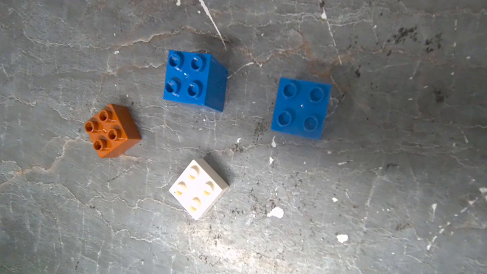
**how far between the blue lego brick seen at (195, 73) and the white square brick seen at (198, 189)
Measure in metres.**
0.078 meters

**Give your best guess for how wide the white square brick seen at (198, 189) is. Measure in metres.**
0.035 meters

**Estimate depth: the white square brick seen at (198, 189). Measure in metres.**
0.202 meters

